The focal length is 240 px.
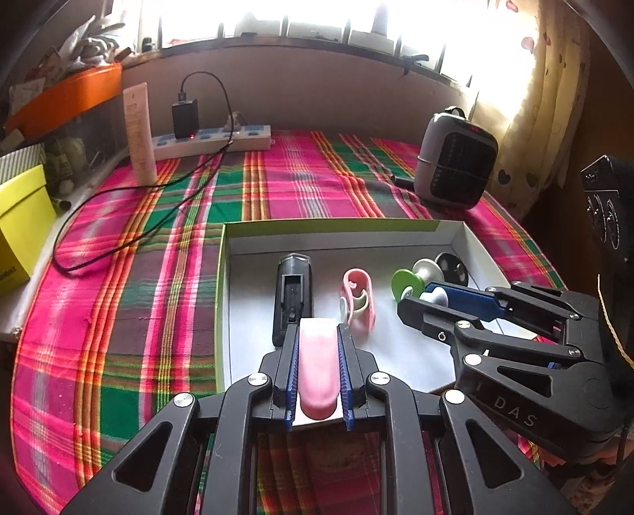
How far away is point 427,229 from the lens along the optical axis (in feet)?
0.74

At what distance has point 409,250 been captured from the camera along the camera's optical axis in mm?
234

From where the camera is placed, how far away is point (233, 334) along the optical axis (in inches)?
6.05

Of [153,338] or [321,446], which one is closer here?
[321,446]

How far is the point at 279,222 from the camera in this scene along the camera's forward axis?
186mm

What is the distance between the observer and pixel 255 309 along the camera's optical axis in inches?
6.66

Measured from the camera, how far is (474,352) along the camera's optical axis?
90 millimetres

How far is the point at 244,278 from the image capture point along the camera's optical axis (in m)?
0.18

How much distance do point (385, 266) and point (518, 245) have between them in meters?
0.28

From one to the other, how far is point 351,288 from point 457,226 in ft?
0.50

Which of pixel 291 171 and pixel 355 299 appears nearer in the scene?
pixel 355 299

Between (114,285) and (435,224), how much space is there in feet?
1.02

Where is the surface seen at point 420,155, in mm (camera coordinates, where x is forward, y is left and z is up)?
(281, -138, 152)

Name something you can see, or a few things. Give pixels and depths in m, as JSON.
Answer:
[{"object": "power strip", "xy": [211, 141], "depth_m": 0.328}, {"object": "pink clip", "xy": [357, 302], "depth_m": 0.169}, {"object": "black disc", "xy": [452, 268], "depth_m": 0.196}, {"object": "green-and-white spool", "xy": [413, 278], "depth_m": 0.169}, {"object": "grey heater", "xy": [456, 171], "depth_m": 0.268}, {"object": "upright tube", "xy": [139, 135], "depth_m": 0.214}]

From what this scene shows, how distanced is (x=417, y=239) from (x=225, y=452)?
0.24 meters

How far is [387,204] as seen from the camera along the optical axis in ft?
0.96

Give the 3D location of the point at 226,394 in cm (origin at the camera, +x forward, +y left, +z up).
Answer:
(6.9, 3.0, -4.1)

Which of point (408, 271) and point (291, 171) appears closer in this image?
point (408, 271)
